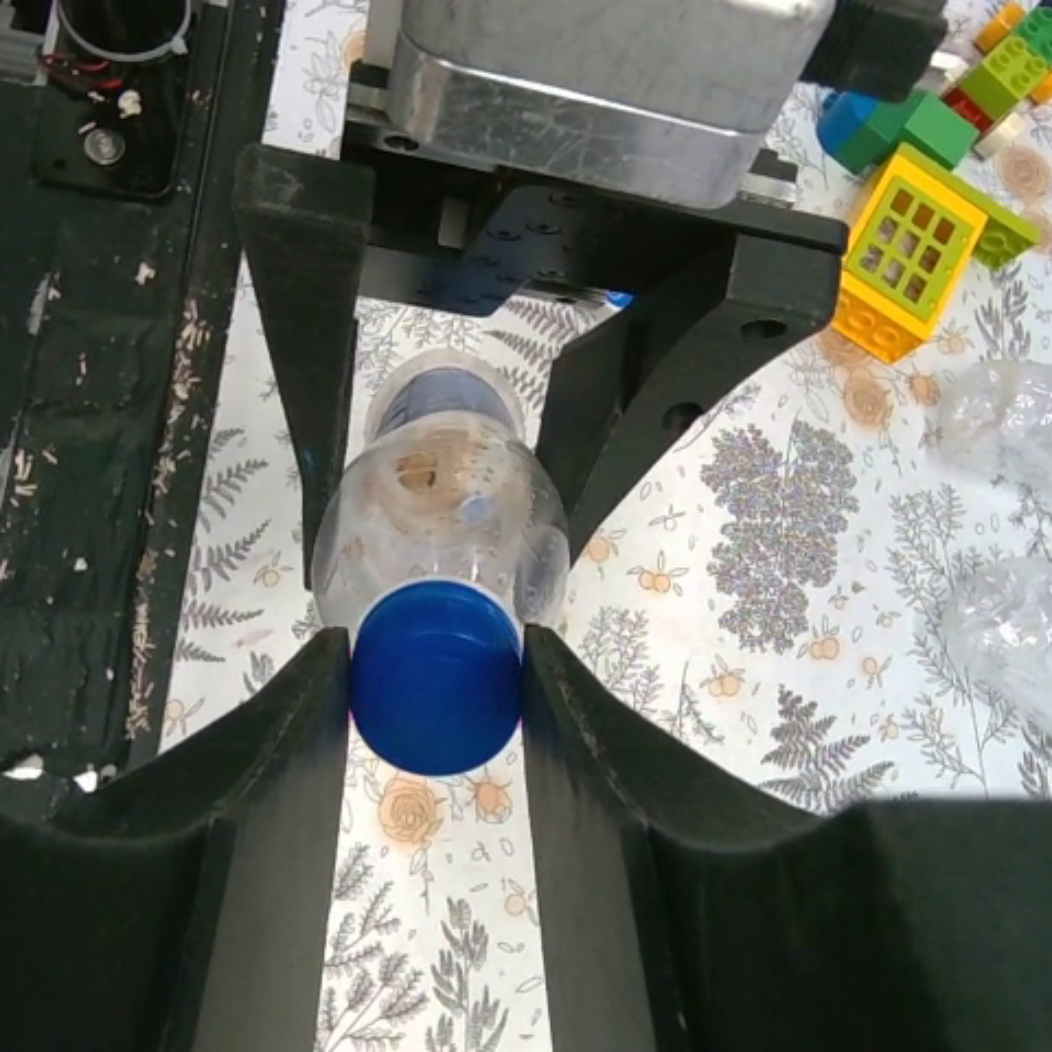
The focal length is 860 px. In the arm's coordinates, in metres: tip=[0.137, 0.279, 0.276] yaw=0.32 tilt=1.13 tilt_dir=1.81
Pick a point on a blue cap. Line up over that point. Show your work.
Blue cap: pixel (437, 662)
Spot straight below the gripper: (437, 646)
Offset right in the image ≈ -0.001 m
Offset up in the image ≈ -0.004 m
Image right, in the arm's axes = (cos(yaw), sin(yaw)) = (cos(0.32), sin(0.32)) = (0.949, 0.315)
Image up, in the arm's axes = (-sin(yaw), cos(yaw)) = (-0.315, 0.949)
Move = offset right * image right + offset up * image up = -0.001 * (0.949, 0.315) + (-0.004) * (-0.315, 0.949) = (0.000, -0.004) m
Goal = tip + move = (0.137, 0.279) + (0.000, -0.004) = (0.137, 0.275) m
Length of the move = sqrt(0.000^2 + (-0.004)^2) = 0.004 m
Lined up before the move (within 0.02 m)? 0.004 < 0.02, so yes
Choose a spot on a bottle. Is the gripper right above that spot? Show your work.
Bottle: pixel (441, 557)
Spot straight below the gripper: (437, 646)
Offset right in the image ≈ 0.003 m
Offset up in the image ≈ 0.019 m
Image right, in the arm's axes = (cos(yaw), sin(yaw)) = (cos(0.32), sin(0.32)) = (0.949, 0.315)
Image up, in the arm's axes = (-sin(yaw), cos(yaw)) = (-0.315, 0.949)
Move = offset right * image right + offset up * image up = 0.003 * (0.949, 0.315) + 0.019 * (-0.315, 0.949) = (-0.003, 0.019) m
Goal = tip + move = (0.137, 0.279) + (-0.003, 0.019) = (0.134, 0.298) m
Length of the move = sqrt((-0.003)^2 + 0.019^2) = 0.019 m
Lined up (within 0.02 m)? 0.019 < 0.02, so yes
